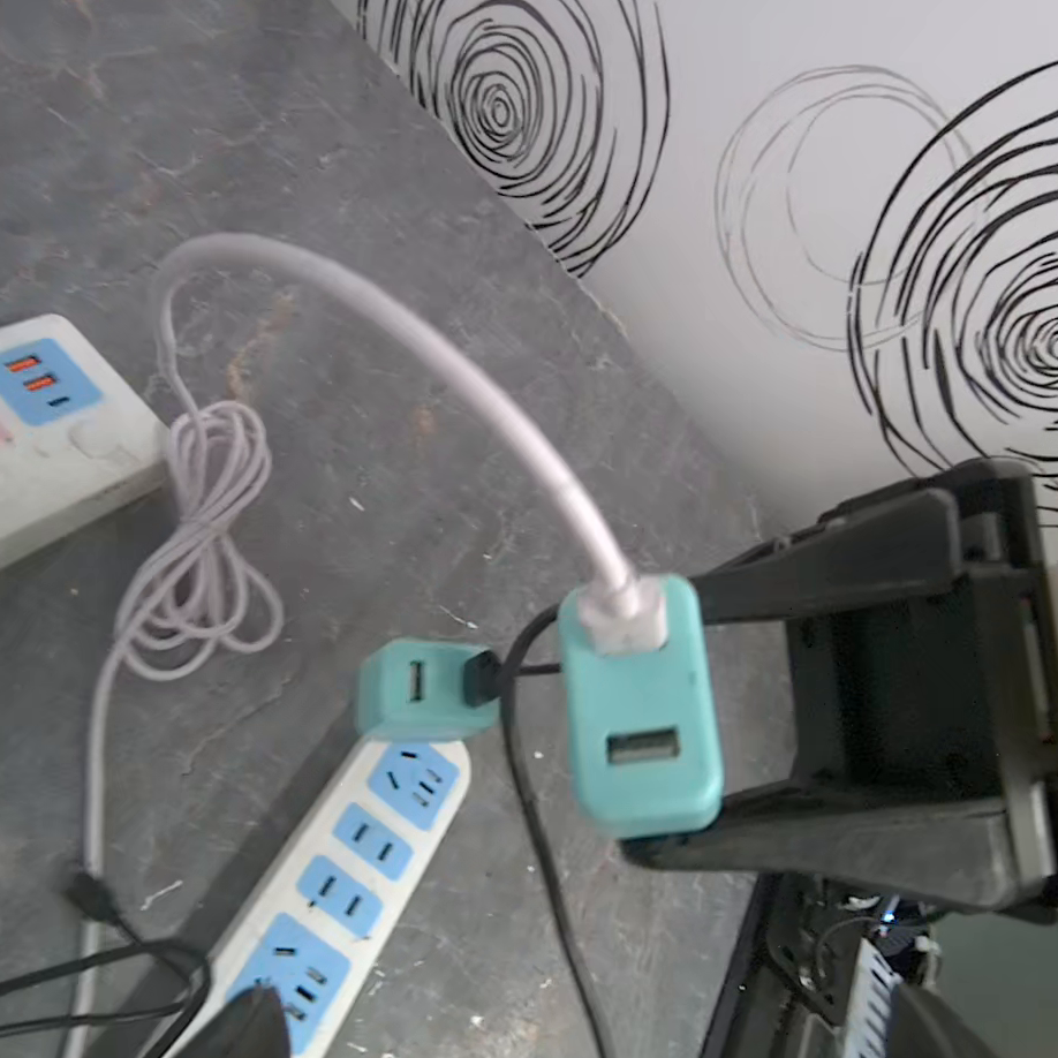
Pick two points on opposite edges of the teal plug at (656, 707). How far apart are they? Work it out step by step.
Actual size: about 2.5 cm
Opposite edges: (567, 720), (714, 699)
Size in the image = sqrt((714 - 567)^2 + (720 - 699)^2) = 148 px
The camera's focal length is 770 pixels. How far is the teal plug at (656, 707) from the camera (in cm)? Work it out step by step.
Depth = focal length * actual size / size in the image = 770 * 2.5 / 148 = 13.0 cm
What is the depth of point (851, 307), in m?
0.64
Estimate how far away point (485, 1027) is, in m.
0.34
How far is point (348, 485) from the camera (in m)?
0.43
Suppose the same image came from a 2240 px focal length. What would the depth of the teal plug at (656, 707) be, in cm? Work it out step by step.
Depth = focal length * actual size / size in the image = 2240 * 2.5 / 148 = 37.8 cm
